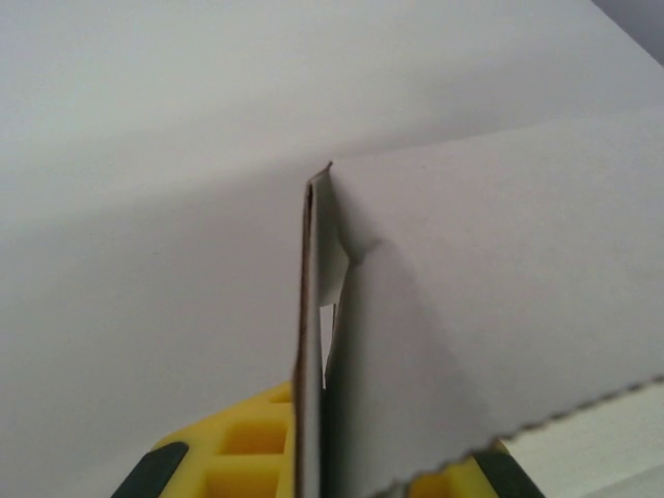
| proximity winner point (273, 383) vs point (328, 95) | point (273, 383) |
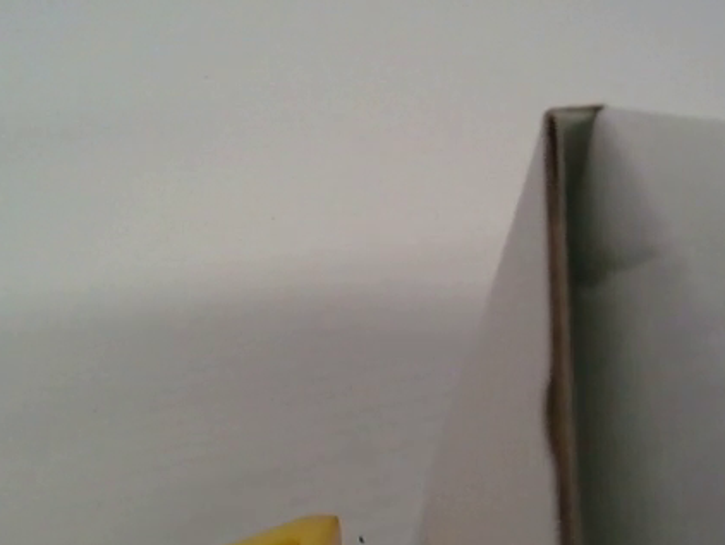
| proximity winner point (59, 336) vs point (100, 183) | point (59, 336) |
